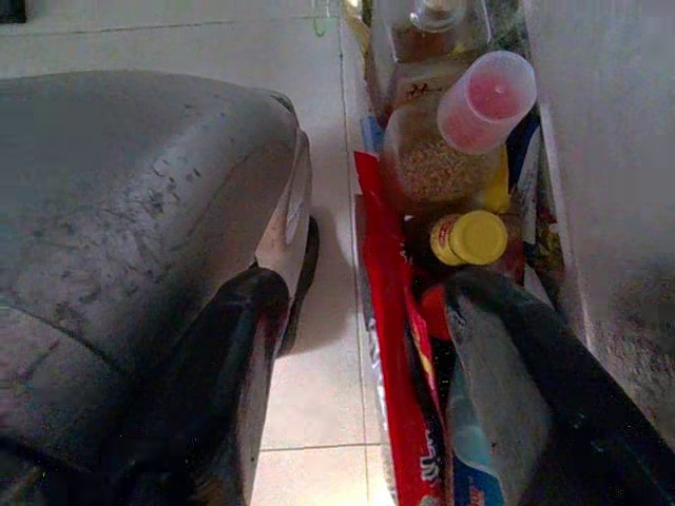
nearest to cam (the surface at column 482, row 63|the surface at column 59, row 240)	the surface at column 59, row 240
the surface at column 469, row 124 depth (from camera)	0.207 m
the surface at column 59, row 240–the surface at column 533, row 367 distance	0.080 m
